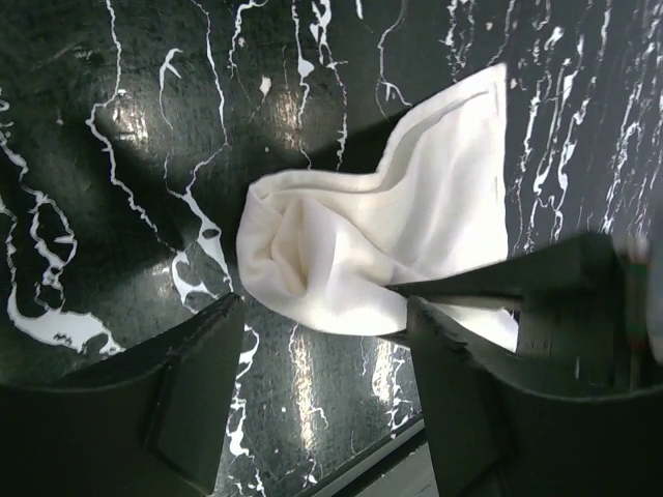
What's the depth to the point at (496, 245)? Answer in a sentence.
The point at (496, 245) sits 31.8cm from the camera.
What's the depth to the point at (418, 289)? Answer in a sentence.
The point at (418, 289) sits 21.7cm from the camera.
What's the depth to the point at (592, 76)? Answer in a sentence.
The point at (592, 76) sits 33.7cm from the camera.
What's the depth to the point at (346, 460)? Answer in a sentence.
The point at (346, 460) sits 29.6cm from the camera.
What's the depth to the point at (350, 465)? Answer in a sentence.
The point at (350, 465) sits 30.1cm from the camera.
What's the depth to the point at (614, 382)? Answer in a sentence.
The point at (614, 382) sits 13.3cm from the camera.
